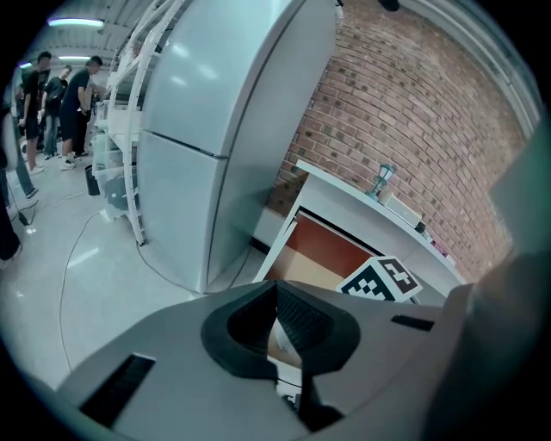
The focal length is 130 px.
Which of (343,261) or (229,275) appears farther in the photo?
(229,275)

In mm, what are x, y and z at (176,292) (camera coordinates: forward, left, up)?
(548, 524, -403)

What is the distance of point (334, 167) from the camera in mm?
693

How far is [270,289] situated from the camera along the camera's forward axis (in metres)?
0.095

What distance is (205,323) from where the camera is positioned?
48 millimetres

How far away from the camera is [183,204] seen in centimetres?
34.5

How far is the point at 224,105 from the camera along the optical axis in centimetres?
20.3

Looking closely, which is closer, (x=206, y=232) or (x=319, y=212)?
(x=319, y=212)

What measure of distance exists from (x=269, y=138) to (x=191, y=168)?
0.940ft

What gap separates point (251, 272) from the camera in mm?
864

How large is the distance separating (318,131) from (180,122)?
0.693 meters

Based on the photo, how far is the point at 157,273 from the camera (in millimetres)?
563

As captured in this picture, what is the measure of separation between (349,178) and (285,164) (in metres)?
0.402

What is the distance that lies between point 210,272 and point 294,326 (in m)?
0.602

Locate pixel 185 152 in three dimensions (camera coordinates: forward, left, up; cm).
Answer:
(27.1, 22.4, 16.5)

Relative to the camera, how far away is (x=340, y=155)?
65.7 centimetres

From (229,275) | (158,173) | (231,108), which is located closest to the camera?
(231,108)
